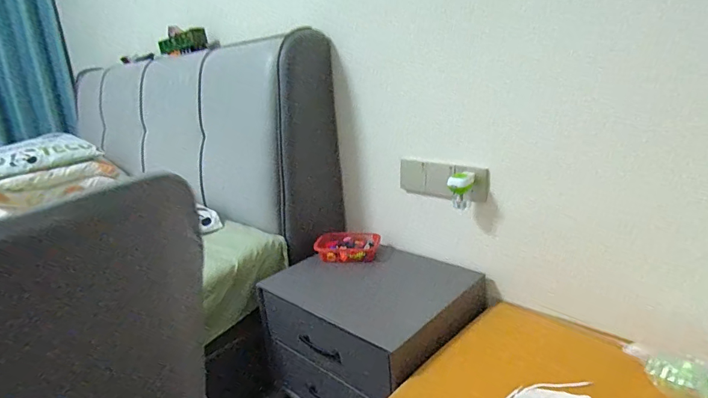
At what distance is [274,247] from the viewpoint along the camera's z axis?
1.181 m

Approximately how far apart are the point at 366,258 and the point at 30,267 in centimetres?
88.5

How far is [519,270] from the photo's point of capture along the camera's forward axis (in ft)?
3.472

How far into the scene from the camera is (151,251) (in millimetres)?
481

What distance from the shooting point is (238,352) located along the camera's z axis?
1.088 metres

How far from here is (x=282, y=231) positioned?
120.3 centimetres

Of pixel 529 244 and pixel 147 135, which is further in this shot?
pixel 147 135

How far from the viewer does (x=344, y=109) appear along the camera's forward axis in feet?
4.165

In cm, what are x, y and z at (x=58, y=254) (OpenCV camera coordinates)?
(-25.6, 4.8, 36.0)

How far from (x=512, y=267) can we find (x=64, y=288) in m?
0.960

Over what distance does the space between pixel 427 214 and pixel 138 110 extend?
1274 mm

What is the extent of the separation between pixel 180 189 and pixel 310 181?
0.752 meters

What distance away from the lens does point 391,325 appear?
1.260m

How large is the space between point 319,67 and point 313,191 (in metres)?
0.364

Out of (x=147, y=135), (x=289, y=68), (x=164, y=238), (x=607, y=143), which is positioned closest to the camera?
(x=164, y=238)

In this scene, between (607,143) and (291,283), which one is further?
(291,283)

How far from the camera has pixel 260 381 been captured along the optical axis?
1095mm

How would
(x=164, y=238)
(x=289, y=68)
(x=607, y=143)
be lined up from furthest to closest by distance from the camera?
(x=289, y=68) > (x=607, y=143) > (x=164, y=238)

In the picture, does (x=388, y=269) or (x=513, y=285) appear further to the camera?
(x=388, y=269)

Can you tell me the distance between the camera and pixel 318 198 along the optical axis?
4.064 ft

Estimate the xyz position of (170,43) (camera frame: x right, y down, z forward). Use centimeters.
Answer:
(-74.8, -63.5, 169.5)

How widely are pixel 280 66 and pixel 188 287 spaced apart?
0.717m

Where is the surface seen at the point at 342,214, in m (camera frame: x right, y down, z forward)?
(-0.037, 0.050, 1.307)
